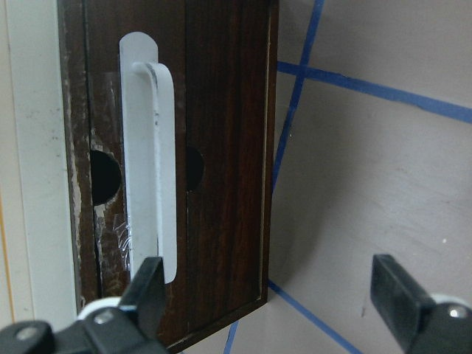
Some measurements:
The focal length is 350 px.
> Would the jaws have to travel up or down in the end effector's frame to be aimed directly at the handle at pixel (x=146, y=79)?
Up
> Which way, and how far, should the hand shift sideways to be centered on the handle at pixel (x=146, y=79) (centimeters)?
Left 7.9 centimeters
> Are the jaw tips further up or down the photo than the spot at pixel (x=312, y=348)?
Up
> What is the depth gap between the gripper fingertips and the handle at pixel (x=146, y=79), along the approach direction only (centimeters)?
Approximately 9.7 centimeters
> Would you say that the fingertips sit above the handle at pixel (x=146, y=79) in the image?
No
